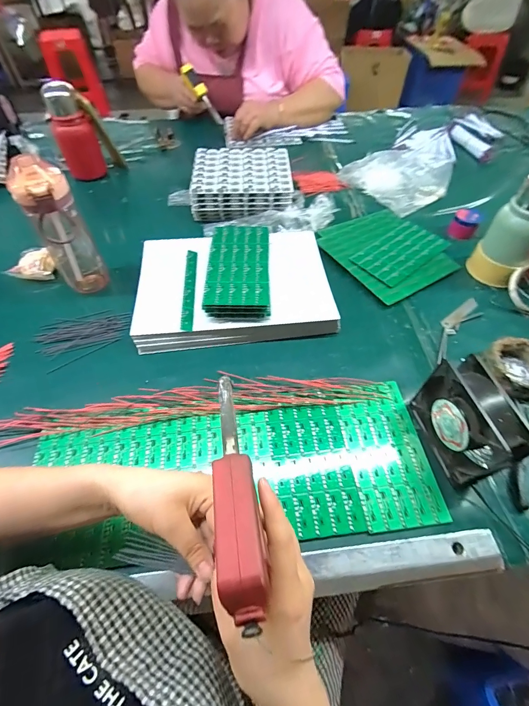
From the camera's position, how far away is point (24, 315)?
57.7 cm

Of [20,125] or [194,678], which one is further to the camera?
[20,125]

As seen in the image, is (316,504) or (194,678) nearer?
(194,678)

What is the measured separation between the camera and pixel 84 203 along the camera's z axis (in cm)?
78.5

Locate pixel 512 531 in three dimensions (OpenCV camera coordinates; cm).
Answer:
(28.3, 20.3, 37.6)

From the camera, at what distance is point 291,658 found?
0.215 m

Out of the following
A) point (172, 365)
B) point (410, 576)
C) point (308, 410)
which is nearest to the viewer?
point (410, 576)

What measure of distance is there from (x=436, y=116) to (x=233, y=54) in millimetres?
632

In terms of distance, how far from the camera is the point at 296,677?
217 millimetres

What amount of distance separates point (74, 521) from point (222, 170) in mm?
694

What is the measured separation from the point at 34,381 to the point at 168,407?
21.1 cm

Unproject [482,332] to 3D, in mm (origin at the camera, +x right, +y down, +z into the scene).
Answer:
(363, -34, 547)

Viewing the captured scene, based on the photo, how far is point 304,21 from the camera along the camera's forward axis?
0.858 m

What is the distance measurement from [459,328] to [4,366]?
72.9 cm

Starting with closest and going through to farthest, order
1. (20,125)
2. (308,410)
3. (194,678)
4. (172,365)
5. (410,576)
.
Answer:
(194,678)
(410,576)
(308,410)
(172,365)
(20,125)

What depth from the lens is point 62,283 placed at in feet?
2.022

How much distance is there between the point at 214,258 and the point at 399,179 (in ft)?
1.783

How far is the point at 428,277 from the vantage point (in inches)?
24.12

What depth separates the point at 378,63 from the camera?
209.2cm

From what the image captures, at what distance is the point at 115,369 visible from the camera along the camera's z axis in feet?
1.657

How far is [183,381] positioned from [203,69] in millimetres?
1024

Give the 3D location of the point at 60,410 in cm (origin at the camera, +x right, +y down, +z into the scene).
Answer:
(-28.4, 8.0, 45.8)

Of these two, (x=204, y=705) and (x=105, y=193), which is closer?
(x=204, y=705)
